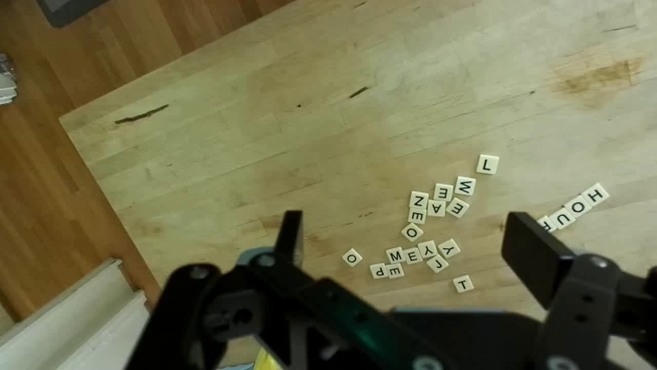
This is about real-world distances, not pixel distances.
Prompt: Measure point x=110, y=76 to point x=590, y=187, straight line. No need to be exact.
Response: Approximately 159 centimeters.

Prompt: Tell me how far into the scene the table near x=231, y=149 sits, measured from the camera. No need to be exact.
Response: 45 centimeters.

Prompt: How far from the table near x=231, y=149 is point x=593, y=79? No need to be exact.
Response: About 38 centimeters.

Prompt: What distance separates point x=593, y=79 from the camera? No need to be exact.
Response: I'd estimate 34 centimeters.

